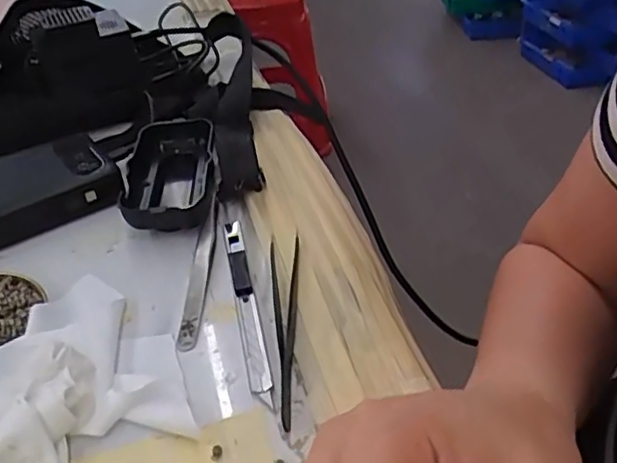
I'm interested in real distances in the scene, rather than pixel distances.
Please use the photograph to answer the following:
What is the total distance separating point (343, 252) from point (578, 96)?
1.994 m

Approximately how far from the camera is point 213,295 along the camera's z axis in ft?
1.112

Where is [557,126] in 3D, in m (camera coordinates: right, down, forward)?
(0.820, -0.345, 2.048)

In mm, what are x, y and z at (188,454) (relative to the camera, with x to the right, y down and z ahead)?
(-50, 94, 263)

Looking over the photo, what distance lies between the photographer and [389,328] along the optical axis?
0.319 m

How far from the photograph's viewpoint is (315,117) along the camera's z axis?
1.743 feet

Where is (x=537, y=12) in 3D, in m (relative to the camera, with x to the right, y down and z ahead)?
(0.814, -0.778, 2.206)

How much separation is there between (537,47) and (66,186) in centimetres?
221.8

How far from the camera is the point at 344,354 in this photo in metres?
0.301

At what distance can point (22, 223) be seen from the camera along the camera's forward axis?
38.3 centimetres

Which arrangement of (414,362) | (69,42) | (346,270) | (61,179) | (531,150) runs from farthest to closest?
(531,150)
(69,42)
(61,179)
(346,270)
(414,362)

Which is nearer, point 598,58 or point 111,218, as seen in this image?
point 111,218

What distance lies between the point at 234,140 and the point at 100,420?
8.74 inches

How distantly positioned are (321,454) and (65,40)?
0.440 meters

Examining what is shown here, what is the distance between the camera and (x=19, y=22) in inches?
20.60

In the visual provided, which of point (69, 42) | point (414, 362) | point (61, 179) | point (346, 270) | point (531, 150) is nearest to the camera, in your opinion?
point (414, 362)

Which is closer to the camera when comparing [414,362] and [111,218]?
[414,362]

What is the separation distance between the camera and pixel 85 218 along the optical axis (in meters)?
0.404

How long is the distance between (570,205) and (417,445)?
220 millimetres

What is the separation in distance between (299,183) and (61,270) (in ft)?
0.522

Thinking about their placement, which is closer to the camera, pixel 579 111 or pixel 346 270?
pixel 346 270

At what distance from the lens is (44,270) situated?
0.360m

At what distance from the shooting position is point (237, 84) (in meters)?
0.494
